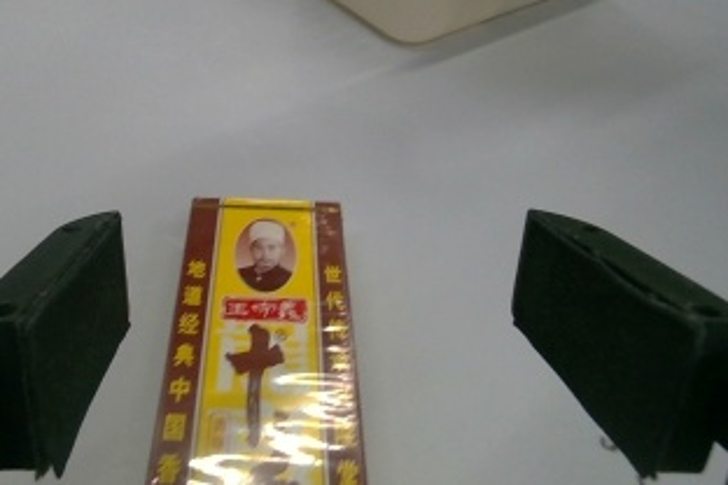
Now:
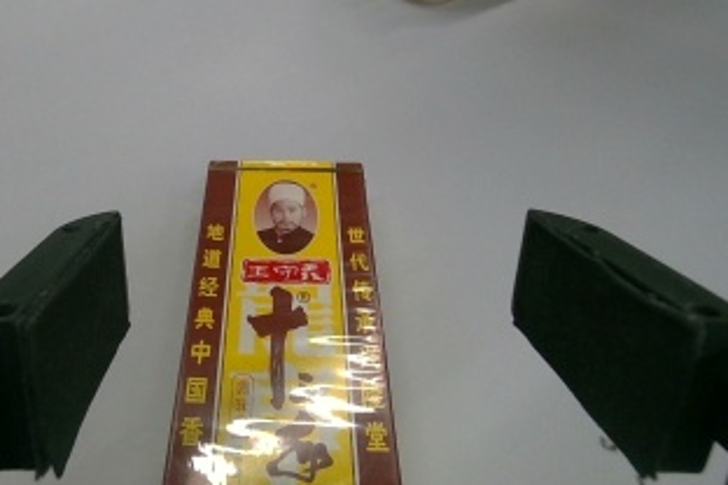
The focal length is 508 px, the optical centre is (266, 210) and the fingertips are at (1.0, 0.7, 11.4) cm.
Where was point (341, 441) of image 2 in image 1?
[314, 479]
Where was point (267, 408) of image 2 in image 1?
[243, 445]
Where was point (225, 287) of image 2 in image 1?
[204, 325]
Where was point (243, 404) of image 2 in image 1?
[220, 442]
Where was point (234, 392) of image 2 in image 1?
[211, 430]
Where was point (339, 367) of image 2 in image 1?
[313, 405]
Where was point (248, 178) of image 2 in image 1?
[230, 215]
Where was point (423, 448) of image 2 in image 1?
[394, 484]
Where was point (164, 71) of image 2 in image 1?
[150, 106]
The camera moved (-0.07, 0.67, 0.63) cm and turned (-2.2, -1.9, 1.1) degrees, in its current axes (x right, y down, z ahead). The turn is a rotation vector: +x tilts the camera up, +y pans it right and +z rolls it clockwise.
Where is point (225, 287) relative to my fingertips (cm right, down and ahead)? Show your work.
In image 1: (204, 325)
Lens distortion: small
Without the rotation = (204, 325) rotated by (2.2, 1.9, -1.1) degrees = (223, 305)
Disparity in y = 305 - 287 = 18 px
Pixels from centre = 305 - 210 = 95 px
Depth = (focal length * move down - pixels from centre * move ahead) / disparity = (508 * 0.67 - 95 * 0.63) / 18 = (340.36 - 59.85) / 18 = 280.51 / 18 = 15.6 cm
Right of the camera = (x - centre x) * depth / focal length = (225 - 266) * 15.6 / 508 = -1.3 cm
Down from the camera = (y - centre y) * depth / focal length = (287 - 210) * 15.6 / 508 = 2.4 cm
Offset = (right, down, depth) - fingertips = (-1.3, 2.4, 15.6) - (1.0, 0.7, 11.4) = (-2.3, 1.7, 4.2) cm
Between the fingers? no
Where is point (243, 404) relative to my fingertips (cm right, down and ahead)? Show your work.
In image 1: (220, 442)
Lens distortion: small
Without the rotation = (220, 442) rotated by (2.2, 1.9, -1.1) degrees = (242, 419)
Disparity in y = 419 - 404 = 15 px
Pixels from centre = 419 - 210 = 209 px
Depth = (focal length * move down - pixels from centre * move ahead) / disparity = (508 * 0.67 - 209 * 0.63) / 15 = (340.36 - 131.67) / 15 = 208.69 / 15 = 13.9 cm
Right of the camera = (x - centre x) * depth / focal length = (243 - 266) * 13.9 / 508 = -0.6 cm
Down from the camera = (y - centre y) * depth / focal length = (404 - 210) * 13.9 / 508 = 5.3 cm
Offset = (right, down, depth) - fingertips = (-0.6, 5.3, 13.9) - (1.0, 0.7, 11.4) = (-1.6, 4.6, 2.5) cm
Between the fingers? no
